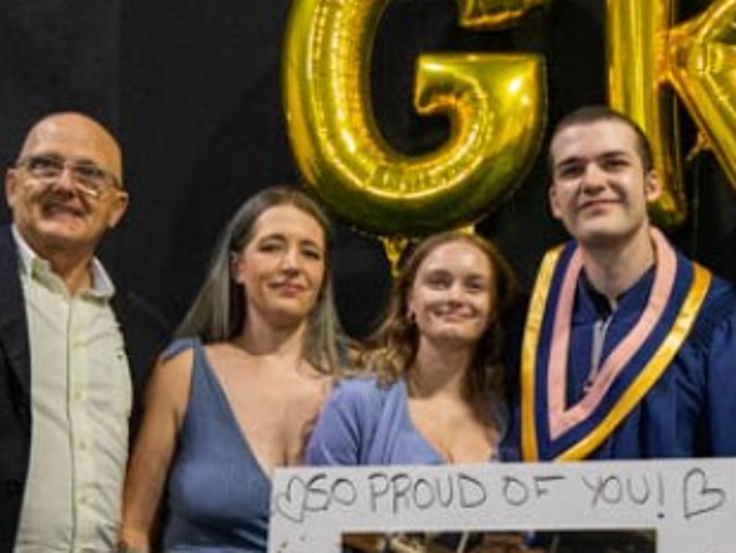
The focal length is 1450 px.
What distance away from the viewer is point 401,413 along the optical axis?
8.19 feet

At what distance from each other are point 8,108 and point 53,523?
6.00 feet

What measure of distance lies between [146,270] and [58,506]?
4.53ft

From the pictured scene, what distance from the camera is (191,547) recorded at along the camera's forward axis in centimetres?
252

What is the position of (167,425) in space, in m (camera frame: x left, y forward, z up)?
(0.35, 2.62, -0.26)

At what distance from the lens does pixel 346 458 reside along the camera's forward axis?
247cm

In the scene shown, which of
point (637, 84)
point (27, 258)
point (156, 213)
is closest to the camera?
point (27, 258)

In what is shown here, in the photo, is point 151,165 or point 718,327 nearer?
point 718,327

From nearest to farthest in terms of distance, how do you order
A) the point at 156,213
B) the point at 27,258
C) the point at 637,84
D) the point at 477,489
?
the point at 477,489
the point at 27,258
the point at 637,84
the point at 156,213

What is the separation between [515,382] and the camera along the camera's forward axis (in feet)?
8.66

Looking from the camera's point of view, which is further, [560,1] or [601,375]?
[560,1]

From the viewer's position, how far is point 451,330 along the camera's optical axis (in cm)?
253

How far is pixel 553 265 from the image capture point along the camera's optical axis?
8.28ft

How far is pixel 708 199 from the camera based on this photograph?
3328 mm

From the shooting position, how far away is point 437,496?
7.22 feet

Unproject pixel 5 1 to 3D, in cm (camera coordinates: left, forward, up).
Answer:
(95, 410, 72)

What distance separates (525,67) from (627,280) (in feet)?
3.42

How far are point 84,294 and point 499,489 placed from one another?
0.90m

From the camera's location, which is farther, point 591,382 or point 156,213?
point 156,213

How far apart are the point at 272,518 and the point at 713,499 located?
71cm

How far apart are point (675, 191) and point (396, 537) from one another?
132cm

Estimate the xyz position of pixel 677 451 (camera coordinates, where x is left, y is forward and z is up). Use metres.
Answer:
(-0.49, 2.26, -0.28)

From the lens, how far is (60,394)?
2556mm
